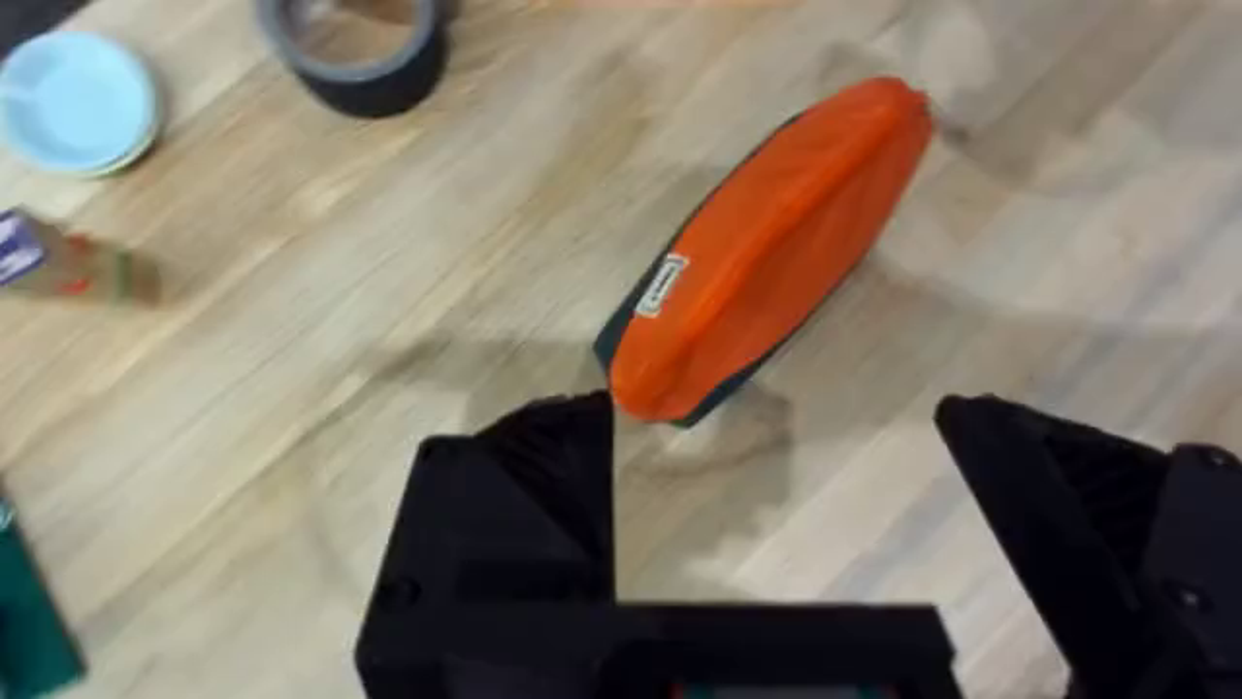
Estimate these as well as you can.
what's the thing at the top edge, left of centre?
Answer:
a dark roll of tape
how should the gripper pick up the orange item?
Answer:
Line the jaws up across its narrow width and close gently so it doesn't get crushed.
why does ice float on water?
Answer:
Ice is less dense than liquid water, so it floats.
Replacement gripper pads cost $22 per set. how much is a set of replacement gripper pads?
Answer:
A set of replacement gripper pads costs $22.
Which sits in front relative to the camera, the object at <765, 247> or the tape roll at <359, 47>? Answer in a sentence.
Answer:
Comparing the object at <765, 247> with the tape roll at <359, 47>, the nearer to the camera is the object at <765, 247>.
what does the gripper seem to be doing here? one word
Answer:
grasping
